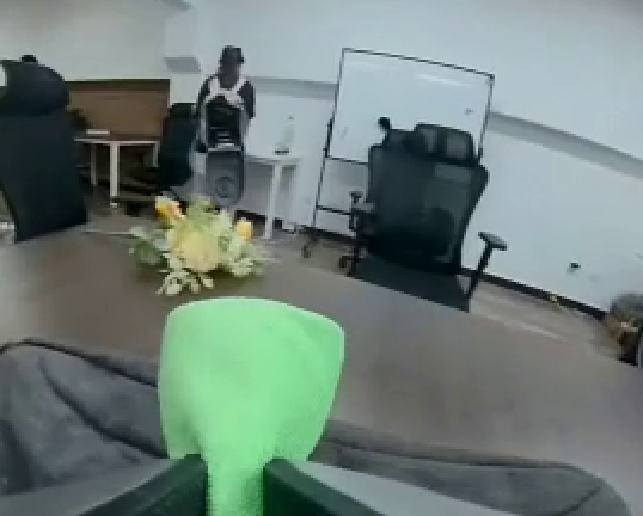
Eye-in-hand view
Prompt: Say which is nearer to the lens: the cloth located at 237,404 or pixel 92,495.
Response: Pixel 92,495

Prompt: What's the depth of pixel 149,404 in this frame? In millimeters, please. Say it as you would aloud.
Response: One hundred ninety-two millimetres

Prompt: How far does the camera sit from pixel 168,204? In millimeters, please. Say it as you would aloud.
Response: Five hundred forty-six millimetres

